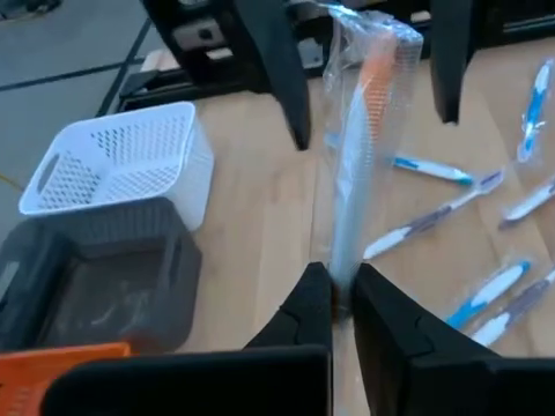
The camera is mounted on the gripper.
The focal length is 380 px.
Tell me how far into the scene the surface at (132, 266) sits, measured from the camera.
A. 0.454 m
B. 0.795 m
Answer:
A.
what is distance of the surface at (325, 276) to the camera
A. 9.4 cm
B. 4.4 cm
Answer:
A.
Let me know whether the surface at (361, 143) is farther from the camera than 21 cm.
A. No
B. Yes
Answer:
A.
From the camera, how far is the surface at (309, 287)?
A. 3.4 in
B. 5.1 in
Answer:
A.
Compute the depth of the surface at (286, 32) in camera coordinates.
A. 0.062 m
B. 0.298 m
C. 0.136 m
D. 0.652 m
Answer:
C.
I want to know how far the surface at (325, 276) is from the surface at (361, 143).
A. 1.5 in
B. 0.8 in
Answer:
A.
